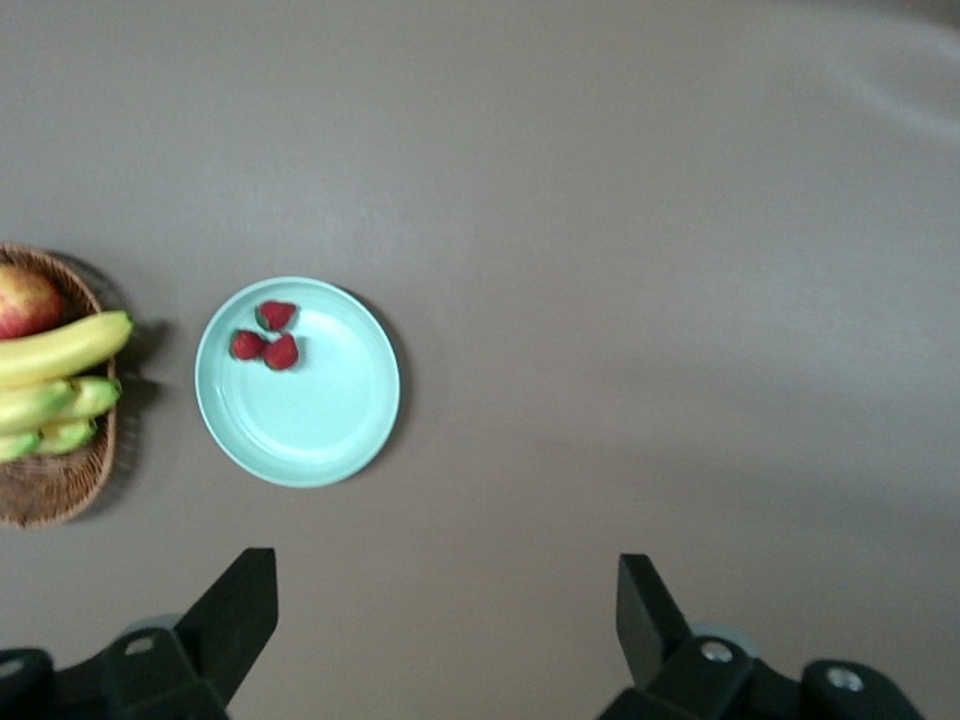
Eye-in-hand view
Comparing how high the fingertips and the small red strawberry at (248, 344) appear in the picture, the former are lower.
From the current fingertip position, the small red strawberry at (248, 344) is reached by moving 21.0 centimetres left, 5.0 centimetres up and 38.1 centimetres forward.
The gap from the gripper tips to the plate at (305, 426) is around 43.8 centimetres.
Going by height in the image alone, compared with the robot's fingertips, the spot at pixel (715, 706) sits lower.
